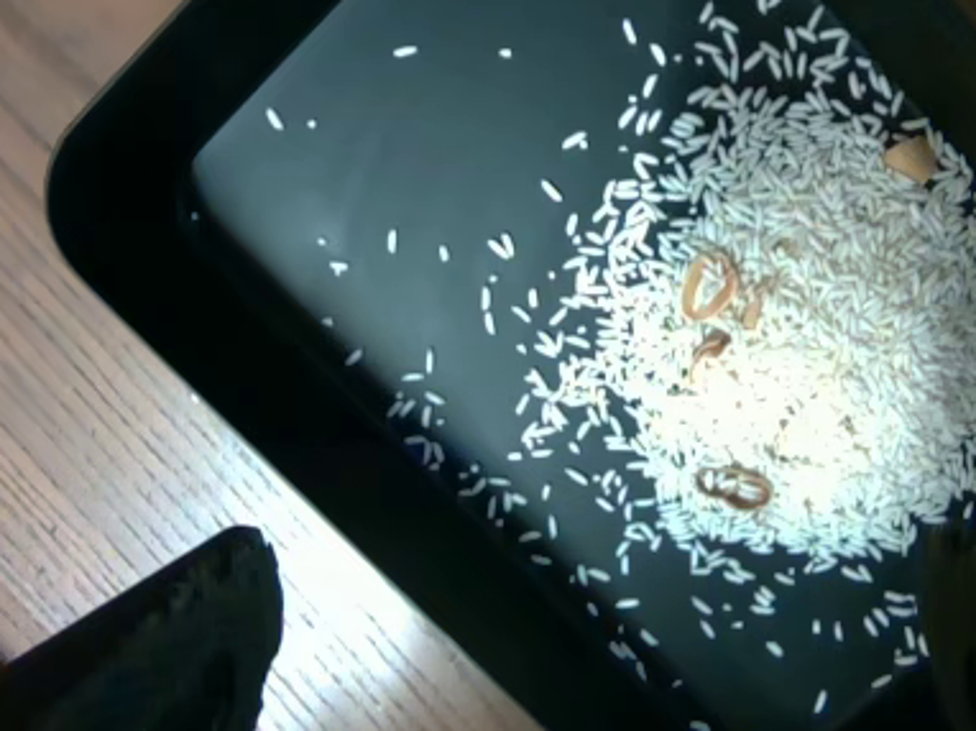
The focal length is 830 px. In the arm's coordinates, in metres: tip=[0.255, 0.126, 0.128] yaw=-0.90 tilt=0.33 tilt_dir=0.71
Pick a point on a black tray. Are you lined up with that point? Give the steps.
Black tray: at (195, 198)
Where the gripper would land: (593, 337)
Offset right in the image ≈ -0.112 m
Offset up in the image ≈ 0.036 m
Image right, in the arm's axes = (cos(yaw), sin(yaw)) = (cos(-0.90), sin(-0.90)) = (0.622, -0.783)
Image up, in the arm's axes = (-sin(yaw), cos(yaw)) = (0.783, 0.622)
Move = offset right * image right + offset up * image up = -0.112 * (0.622, -0.783) + 0.036 * (0.783, 0.622) = (-0.041, 0.110) m
Goal = tip + move = (0.255, 0.126) + (-0.041, 0.110) = (0.214, 0.236) m
Distance to move = sqrt((-0.041)^2 + 0.110^2) = 0.117 m
Lined up (within 0.02 m)? 0.117 >= 0.02, so no
